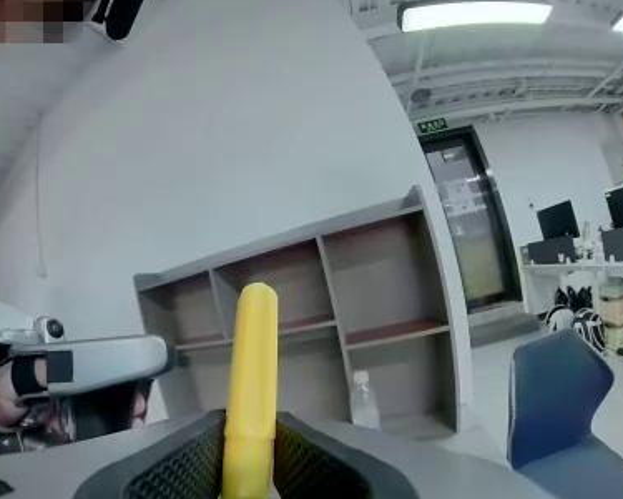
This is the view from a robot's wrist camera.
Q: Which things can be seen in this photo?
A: A gripper holding an object, a shelving unit, a bottle, a chair, a door, monitors and ceiling lights are in view.
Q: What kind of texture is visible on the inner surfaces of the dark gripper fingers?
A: A raised, grid-like texture
Q: Work out how far the spot at pixel 411,178 is from the camera's viewpoint.
A: 69.6 cm.
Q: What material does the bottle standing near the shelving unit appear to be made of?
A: Clear plastic
Q: Work out how far the spot at pixel 326,143 is from the camera's viewpoint.
A: 74.4 cm.
Q: How far is the spot at pixel 87,368 located from the spot at pixel 255,393?
A: 10.4 cm.
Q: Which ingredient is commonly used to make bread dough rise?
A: Yeast
Q: Report the depth value at the spot at pixel 255,393.
A: 8.9 cm.
